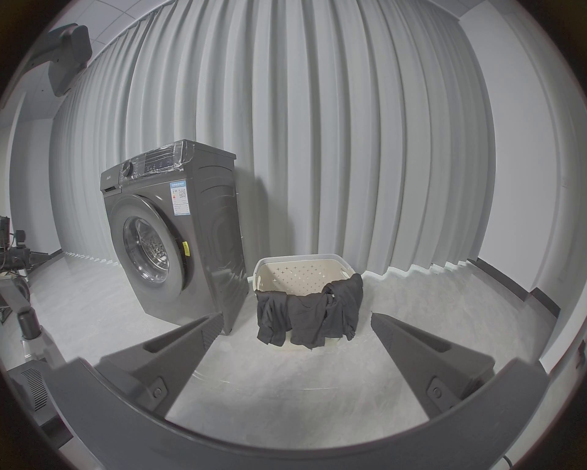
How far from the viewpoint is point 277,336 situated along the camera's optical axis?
1.582 ft

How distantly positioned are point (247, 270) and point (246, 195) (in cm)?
51.9

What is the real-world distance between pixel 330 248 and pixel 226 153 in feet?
2.70

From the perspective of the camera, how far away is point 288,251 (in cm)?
112.7

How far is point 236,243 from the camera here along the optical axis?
2.641 ft

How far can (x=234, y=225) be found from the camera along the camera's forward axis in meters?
0.78

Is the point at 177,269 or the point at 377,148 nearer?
the point at 177,269

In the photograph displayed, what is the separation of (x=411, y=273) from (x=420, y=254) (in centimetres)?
17.2

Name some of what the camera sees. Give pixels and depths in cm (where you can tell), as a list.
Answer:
- black garment [308, 315]: 47.7 cm
- basket [303, 274]: 75.2 cm
- dark baseboard [514, 285]

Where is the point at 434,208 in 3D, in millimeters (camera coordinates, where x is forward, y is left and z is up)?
(956, -1074, 203)

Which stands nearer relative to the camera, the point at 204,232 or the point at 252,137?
the point at 204,232

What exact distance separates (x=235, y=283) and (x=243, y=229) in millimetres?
358

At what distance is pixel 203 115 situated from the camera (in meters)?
0.77

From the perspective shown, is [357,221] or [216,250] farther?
[357,221]

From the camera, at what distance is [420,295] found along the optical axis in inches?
33.76

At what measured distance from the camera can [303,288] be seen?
2.548 feet

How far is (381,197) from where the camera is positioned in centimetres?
97.1

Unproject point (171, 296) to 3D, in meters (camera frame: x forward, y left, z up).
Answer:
(0.528, 0.504, -0.253)
